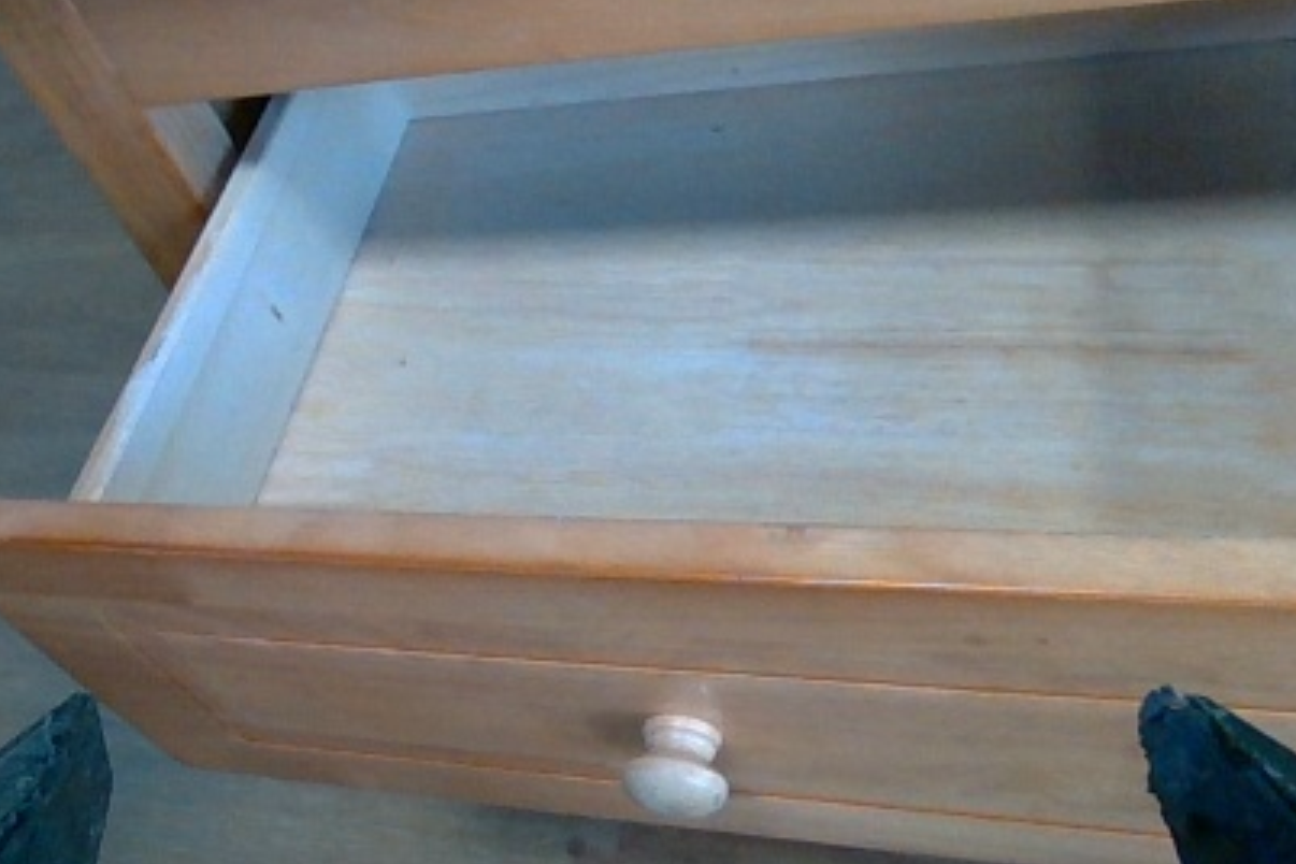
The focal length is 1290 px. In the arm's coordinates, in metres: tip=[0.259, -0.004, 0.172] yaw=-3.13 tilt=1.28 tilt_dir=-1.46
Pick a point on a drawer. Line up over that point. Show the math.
Drawer: pixel (762, 572)
Going straight down, the gripper lands: below the image
Error right in the image ≈ 0.005 m
Error up in the image ≈ 0.095 m
Image right, in the arm's axes = (cos(yaw), sin(yaw)) = (cos(-3.13), sin(-3.13)) = (-1.000, -0.012)
Image up, in the arm's axes = (-sin(yaw), cos(yaw)) = (0.012, -1.000)
Move = error right × image right + error up × image up = 0.005 × (-1.000, -0.012) + 0.095 × (0.012, -1.000) = (-0.004, -0.095) m
Goal = tip + move = (0.259, -0.004) + (-0.004, -0.095) = (0.255, -0.099) m
Distance to move = √((-0.004)² + (-0.095)²) = 0.095 m
Already lined up (within 0.02 m)? 0.095 ≥ 0.02, so no
